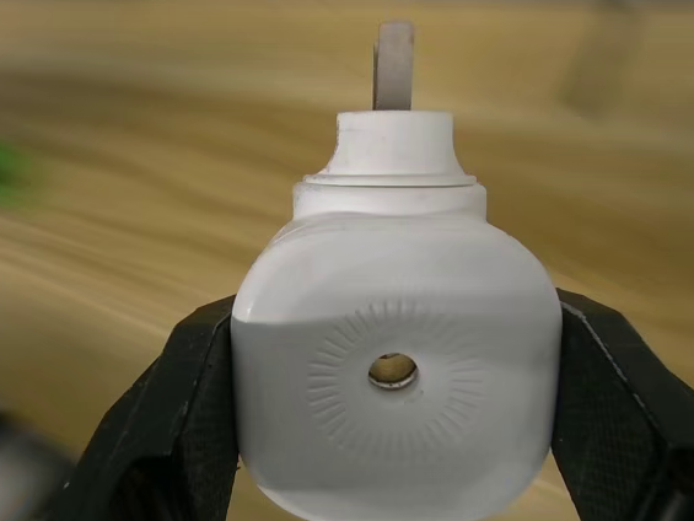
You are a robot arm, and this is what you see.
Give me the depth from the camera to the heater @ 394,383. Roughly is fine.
Approx. 9 centimeters.
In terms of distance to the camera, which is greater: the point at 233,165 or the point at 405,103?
The point at 233,165.
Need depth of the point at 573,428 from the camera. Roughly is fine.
Approx. 8 centimeters.
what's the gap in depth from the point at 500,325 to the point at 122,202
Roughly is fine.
Approx. 21 centimeters.
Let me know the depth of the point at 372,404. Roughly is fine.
Approx. 8 centimeters.
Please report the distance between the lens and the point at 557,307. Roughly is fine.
Approx. 8 centimeters.
